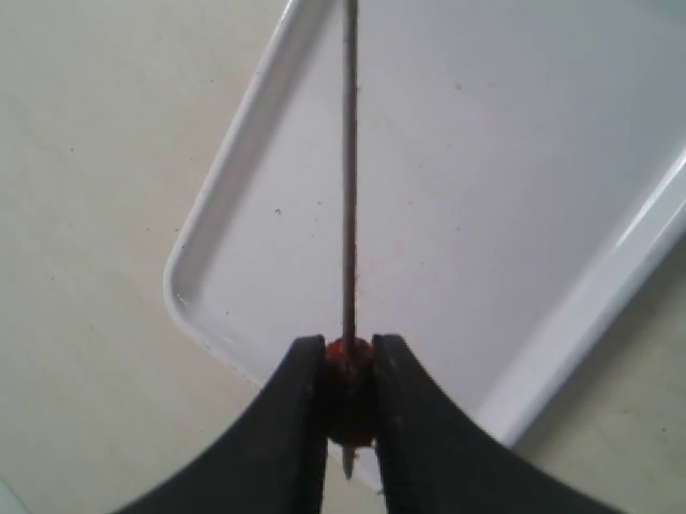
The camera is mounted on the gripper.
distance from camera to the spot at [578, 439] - 23cm.
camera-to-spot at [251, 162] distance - 27cm.
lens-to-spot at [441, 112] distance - 24cm.
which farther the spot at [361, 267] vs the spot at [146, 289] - The spot at [146, 289].
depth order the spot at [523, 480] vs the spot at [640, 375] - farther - The spot at [640, 375].
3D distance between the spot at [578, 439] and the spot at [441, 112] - 15cm.
